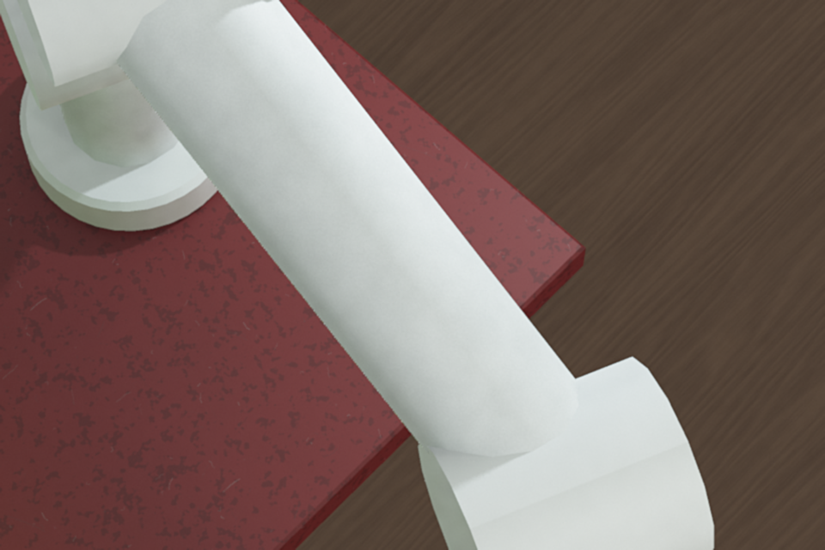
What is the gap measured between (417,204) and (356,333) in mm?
62

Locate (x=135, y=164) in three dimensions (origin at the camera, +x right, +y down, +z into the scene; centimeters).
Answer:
(-15.7, -6.2, 149.1)

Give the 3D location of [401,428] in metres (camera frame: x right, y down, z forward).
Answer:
(-0.006, 0.085, 1.469)

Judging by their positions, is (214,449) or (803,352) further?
(803,352)

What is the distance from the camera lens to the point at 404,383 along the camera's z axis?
1140 millimetres

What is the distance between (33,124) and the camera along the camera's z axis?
150.2 cm

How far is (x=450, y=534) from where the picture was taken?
1.19 meters

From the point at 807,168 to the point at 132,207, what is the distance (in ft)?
3.90

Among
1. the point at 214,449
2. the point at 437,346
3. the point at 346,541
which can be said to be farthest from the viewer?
the point at 346,541

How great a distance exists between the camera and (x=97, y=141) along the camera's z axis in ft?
4.81

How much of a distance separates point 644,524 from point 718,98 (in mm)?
1474

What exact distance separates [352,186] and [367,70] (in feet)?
1.44

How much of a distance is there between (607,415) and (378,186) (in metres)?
0.14

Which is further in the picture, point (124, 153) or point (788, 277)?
point (788, 277)

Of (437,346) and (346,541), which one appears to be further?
(346,541)

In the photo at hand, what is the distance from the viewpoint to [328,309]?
1142 millimetres

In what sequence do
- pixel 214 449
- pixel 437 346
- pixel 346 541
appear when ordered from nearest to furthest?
1. pixel 437 346
2. pixel 214 449
3. pixel 346 541

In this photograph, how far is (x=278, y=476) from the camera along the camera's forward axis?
145.6cm

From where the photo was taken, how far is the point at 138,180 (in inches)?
58.58

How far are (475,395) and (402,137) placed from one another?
1.396 feet

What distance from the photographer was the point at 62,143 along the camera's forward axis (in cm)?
149.7

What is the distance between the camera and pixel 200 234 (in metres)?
1.51

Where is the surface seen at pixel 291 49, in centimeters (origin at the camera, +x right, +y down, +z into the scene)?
(-5.2, -9.6, 112.7)
